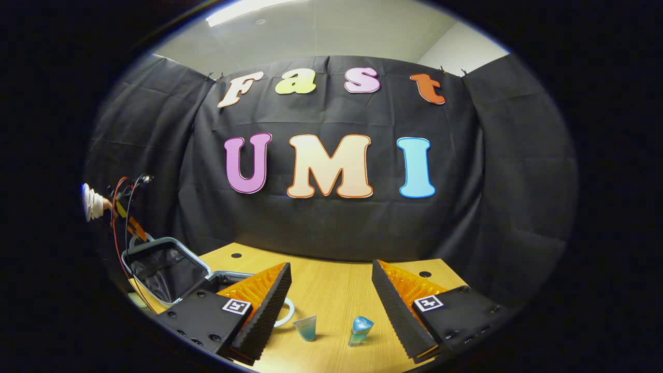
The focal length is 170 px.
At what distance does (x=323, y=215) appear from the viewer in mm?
695

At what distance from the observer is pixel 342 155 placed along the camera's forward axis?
2.307 feet

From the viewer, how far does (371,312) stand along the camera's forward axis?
0.35 meters

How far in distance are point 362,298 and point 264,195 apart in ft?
2.06

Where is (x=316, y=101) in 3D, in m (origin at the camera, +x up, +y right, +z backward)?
(0.526, -0.084, -0.734)

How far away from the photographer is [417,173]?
665 millimetres

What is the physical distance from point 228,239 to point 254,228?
22.5cm

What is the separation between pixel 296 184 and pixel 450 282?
80.7cm

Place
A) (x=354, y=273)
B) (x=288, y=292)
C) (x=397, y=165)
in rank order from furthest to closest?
1. (x=397, y=165)
2. (x=354, y=273)
3. (x=288, y=292)

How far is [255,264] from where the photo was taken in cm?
60.6

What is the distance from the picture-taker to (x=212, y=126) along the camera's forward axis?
28.03 inches

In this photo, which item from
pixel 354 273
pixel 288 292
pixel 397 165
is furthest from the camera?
pixel 397 165

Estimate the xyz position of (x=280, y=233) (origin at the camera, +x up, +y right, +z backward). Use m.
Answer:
(-0.221, -0.240, -0.723)

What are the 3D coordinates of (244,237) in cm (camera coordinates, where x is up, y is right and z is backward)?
(-27.7, -46.9, -75.9)

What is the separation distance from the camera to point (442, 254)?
0.66 meters

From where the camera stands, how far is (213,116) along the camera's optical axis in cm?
71.8

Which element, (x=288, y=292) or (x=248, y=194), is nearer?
(x=288, y=292)

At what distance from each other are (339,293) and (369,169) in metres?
0.57

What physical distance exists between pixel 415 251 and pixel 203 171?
120.5 cm

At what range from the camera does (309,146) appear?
712mm

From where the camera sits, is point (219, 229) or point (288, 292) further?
point (219, 229)

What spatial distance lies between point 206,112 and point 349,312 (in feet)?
4.49

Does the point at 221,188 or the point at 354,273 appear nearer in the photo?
the point at 354,273
